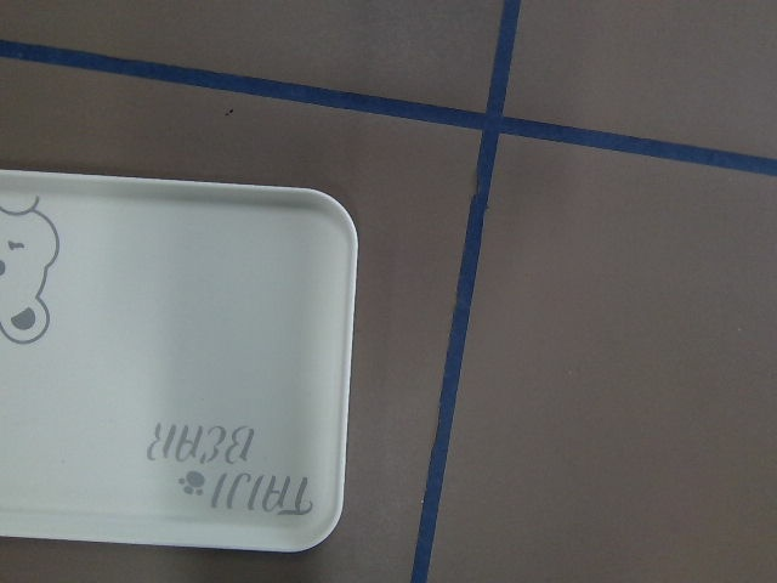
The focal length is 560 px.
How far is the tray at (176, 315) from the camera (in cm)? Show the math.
True size ~ 22.6 cm
Opposite edges: (159, 543), (180, 181)
Size in the image = sqrt((180 - 159)**2 + (543 - 181)**2) = 363 px
Distance from the camera = focal length * true size / size in the image = 560 * 22.6 / 363 = 34.9 cm
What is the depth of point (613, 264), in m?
0.353
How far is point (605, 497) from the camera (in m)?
0.363
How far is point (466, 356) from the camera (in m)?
0.355
